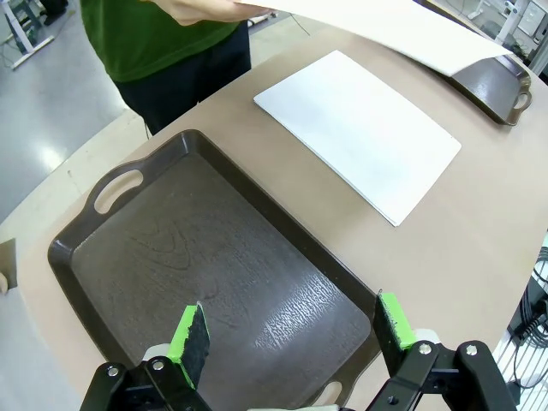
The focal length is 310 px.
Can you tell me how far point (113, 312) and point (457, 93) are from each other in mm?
701

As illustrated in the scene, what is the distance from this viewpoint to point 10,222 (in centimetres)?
125.1

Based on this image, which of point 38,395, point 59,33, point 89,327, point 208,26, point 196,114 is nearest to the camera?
point 89,327

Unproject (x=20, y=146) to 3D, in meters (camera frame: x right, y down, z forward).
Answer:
(-1.627, -0.401, 1.475)

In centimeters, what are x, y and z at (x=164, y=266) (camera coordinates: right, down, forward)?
(-13.7, 7.1, 36.7)

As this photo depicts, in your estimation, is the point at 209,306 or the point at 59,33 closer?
the point at 209,306

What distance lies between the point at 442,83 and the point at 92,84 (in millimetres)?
2005

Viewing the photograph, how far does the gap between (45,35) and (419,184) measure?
3.173 meters

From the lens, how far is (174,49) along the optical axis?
54.2 cm

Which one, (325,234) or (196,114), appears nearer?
(325,234)

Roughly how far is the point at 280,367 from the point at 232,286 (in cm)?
11.2

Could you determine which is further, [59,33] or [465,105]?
[59,33]

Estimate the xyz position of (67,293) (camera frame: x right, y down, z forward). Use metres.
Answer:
(-0.269, 0.109, 0.330)

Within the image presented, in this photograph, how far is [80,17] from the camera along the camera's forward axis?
2.035 m

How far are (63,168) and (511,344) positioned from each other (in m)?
1.974

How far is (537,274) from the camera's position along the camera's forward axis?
507mm

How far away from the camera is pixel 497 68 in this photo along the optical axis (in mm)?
565

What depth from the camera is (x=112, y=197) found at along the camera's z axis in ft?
1.312

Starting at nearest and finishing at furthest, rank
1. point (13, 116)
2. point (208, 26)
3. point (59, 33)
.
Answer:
point (208, 26), point (13, 116), point (59, 33)

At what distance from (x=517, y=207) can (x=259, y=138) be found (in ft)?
1.507

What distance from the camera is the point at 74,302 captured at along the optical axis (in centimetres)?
32.9

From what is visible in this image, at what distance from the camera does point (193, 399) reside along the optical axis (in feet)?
0.253

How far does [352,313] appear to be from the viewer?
350mm
